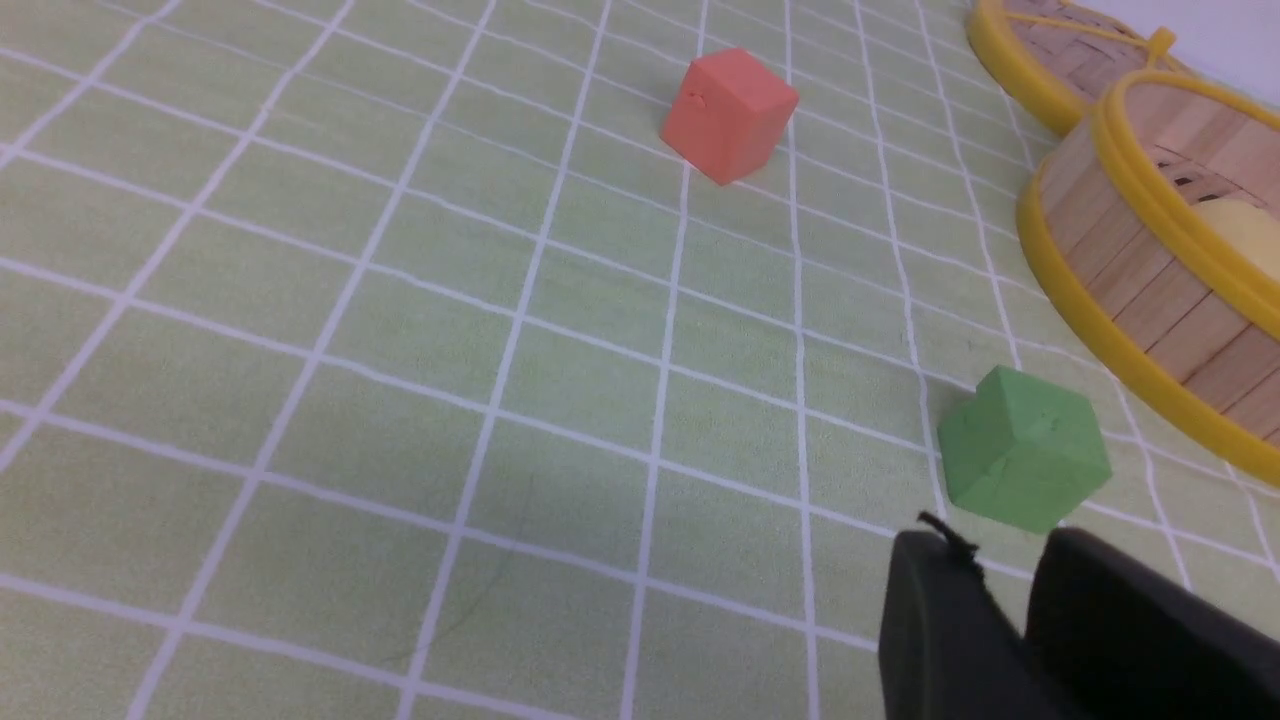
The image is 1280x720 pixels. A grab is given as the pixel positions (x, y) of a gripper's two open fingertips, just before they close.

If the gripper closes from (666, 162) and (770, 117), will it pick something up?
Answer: Yes

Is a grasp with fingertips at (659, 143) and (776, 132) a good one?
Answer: Yes

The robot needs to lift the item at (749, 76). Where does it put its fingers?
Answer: [[671, 95], [771, 177]]

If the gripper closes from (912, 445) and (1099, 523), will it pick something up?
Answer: Yes

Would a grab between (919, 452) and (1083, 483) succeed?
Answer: Yes

